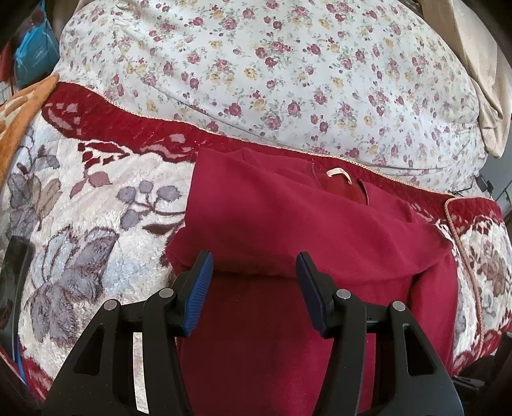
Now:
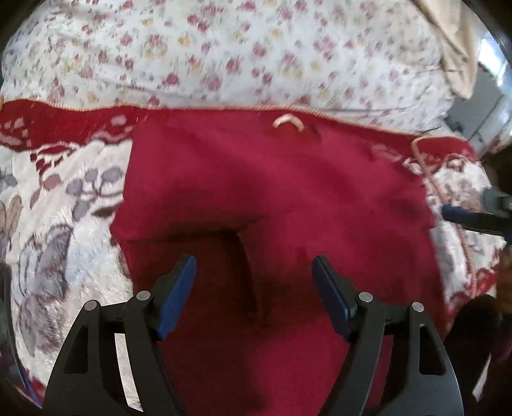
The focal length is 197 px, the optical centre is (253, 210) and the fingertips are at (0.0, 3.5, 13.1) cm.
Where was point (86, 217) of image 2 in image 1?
[135, 229]
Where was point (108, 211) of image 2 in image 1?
[162, 229]
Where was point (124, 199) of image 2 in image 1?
[179, 222]
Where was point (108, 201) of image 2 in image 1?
[162, 219]
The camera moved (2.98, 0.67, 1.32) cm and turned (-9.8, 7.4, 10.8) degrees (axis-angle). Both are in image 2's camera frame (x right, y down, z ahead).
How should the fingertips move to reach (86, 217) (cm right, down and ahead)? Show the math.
Same point in image 1: (135, 229)
Lens distortion: too large to triangulate
Estimated depth ≈ 13.7 cm
Right of the camera ≈ -15.9 cm
Down from the camera ≈ 0.7 cm
From the fingertips = (right, down, depth) − fingertips = (-15.9, 0.7, 13.7) − (0.0, 3.5, 13.1) = (-15.9, -2.8, 0.6) cm
Would the fingertips close on that exact spot? no
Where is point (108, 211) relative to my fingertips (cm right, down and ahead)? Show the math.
Same point in image 1: (162, 229)
Lens distortion: too large to triangulate
Estimated depth ≈ 14.8 cm
Right of the camera ≈ -13.5 cm
Down from the camera ≈ 0.1 cm
From the fingertips = (right, down, depth) − fingertips = (-13.5, 0.1, 14.8) − (0.0, 3.5, 13.1) = (-13.5, -3.4, 1.7) cm
Would the fingertips close on that exact spot? no
